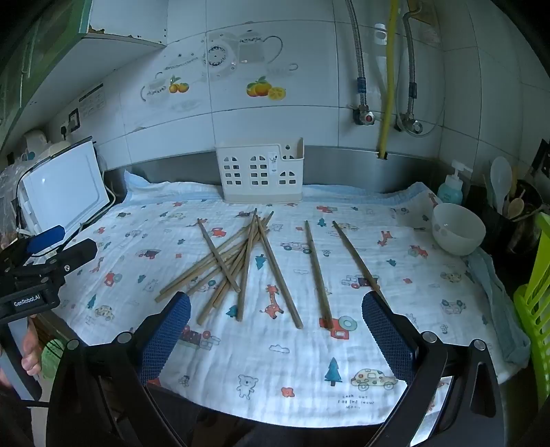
**Question:** The spot at <316, 69> nearer to the lens than the spot at <143, 218>?
**Answer:** Yes.

**Question:** How far is the spot at <352, 81> from me, looking through this camera? Use a full sentence.
**Answer:** The depth of the spot at <352, 81> is 15.7 inches.

**Question:** If you measured from the camera, would the spot at <295, 221> or the spot at <111, 136> be closer? Use a full sentence.
**Answer:** Between the spot at <295, 221> and the spot at <111, 136>, the one that comes first in depth is the spot at <295, 221>.

**Question:** What depth does the camera see the spot at <221, 171> at? Use a full sentence.
**Answer:** The spot at <221, 171> appears at a camera distance of 18.0 inches.

**Question:** Say the depth of the spot at <345, 405>. Use a full sentence.
**Answer:** The range from the camera to the spot at <345, 405> is 5.7 inches.

